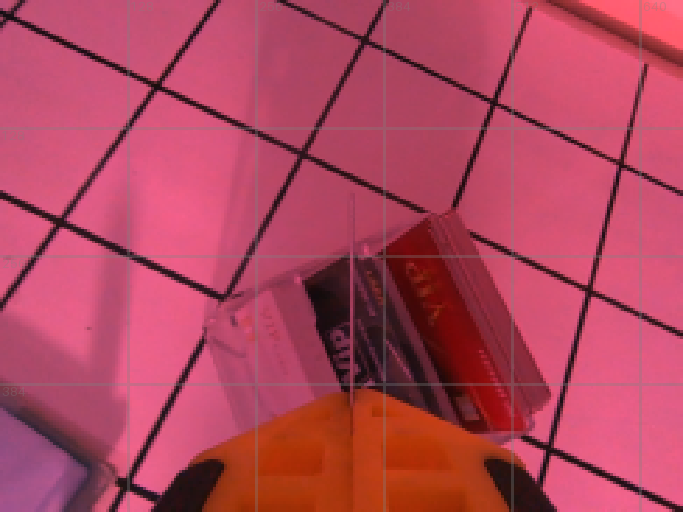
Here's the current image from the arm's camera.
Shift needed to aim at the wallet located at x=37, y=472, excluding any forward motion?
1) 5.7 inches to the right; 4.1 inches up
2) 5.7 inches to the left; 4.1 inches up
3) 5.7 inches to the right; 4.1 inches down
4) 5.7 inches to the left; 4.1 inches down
4
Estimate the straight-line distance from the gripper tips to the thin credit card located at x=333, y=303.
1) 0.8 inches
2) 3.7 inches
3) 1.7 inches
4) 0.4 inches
2
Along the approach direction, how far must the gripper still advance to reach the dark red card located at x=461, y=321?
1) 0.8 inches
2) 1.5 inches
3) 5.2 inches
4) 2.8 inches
4
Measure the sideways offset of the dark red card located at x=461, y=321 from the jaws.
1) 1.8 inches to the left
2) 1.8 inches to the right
2
